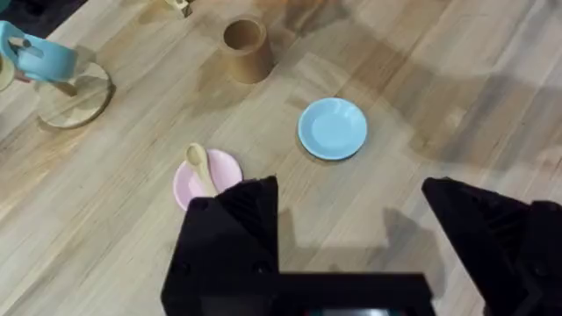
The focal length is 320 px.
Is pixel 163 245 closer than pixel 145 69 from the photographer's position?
Yes

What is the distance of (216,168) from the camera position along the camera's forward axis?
0.373 metres

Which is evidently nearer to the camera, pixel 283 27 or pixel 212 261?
pixel 212 261

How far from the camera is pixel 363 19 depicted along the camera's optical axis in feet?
1.424

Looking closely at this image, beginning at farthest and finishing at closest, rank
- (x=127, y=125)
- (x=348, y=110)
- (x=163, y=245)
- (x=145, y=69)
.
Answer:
(x=145, y=69)
(x=127, y=125)
(x=348, y=110)
(x=163, y=245)

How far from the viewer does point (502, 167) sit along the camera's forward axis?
350 mm

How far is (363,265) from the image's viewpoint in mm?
328

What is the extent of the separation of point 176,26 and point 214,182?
246mm

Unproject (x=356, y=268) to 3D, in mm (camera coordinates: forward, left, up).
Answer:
(328, -80, -110)

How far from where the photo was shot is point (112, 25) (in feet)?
1.545

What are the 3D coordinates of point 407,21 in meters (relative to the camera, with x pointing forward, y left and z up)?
(0.427, -0.173, 0.187)

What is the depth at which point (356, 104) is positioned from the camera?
0.392 meters

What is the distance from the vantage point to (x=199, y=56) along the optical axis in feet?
1.436

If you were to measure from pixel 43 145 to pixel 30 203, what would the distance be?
0.249 ft

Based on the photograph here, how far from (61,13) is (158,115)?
1.476 meters

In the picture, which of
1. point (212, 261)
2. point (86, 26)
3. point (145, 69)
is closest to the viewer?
point (212, 261)

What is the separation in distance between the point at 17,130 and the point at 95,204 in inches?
6.52

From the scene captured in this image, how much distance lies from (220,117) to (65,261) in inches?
9.43

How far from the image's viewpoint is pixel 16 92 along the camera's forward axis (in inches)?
17.47

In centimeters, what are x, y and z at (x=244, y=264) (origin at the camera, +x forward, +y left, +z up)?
(14.1, 1.5, -4.6)

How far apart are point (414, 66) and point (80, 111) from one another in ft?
1.416

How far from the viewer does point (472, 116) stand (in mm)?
373

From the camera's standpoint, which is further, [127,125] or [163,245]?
[127,125]
